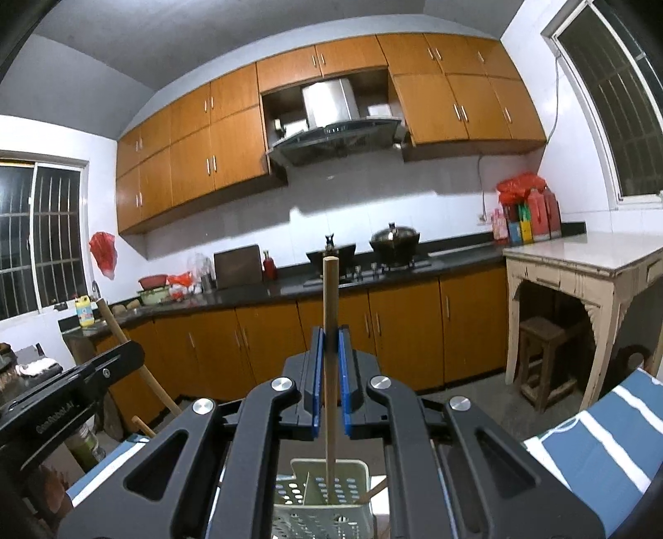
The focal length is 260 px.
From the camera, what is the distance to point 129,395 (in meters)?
1.118

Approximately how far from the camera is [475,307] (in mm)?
1240

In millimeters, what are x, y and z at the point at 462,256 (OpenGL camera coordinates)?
(821, 82, -1451)

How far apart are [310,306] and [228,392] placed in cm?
91.0

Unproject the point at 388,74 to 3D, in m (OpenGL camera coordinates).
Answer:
(0.400, 1.360, -1.380)

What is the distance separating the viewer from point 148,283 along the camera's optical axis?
1.830 m

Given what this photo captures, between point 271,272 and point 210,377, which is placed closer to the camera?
point 210,377

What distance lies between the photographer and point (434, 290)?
49.84 inches

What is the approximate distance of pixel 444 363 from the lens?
4.304 ft

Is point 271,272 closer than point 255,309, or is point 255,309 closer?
point 255,309

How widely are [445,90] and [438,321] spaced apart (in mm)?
1504

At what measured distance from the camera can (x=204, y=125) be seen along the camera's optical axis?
1536 mm

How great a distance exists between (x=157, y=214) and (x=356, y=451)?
84.11 inches

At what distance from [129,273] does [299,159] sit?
193.2 cm

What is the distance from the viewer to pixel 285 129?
182.8 centimetres

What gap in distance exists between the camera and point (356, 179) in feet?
5.975

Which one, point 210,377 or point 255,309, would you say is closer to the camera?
point 255,309
